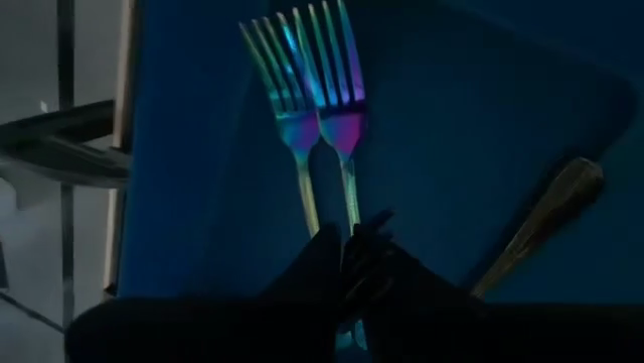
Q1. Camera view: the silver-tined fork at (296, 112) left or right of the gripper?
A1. left

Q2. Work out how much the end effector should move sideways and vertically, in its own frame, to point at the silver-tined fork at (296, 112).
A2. left 0.024 m, up 0.034 m

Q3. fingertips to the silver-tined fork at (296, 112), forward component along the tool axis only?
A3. 0.066 m

